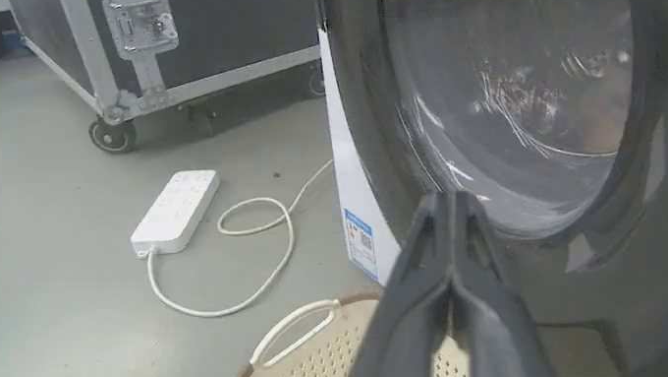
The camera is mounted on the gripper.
Q: I want to know how far pixel (221, 5) is from the camera. Round it. Answer in a sentence.
A: It's about 46 inches away.
Q: Checking: how far is pixel (3, 329) from my camera right now? Round it. Tell me briefly.
A: Looks like 34 inches.
Q: How far does pixel (192, 282) lie from the point of view of this shot? Round it. Tell me briefly.
A: Approximately 35 inches.
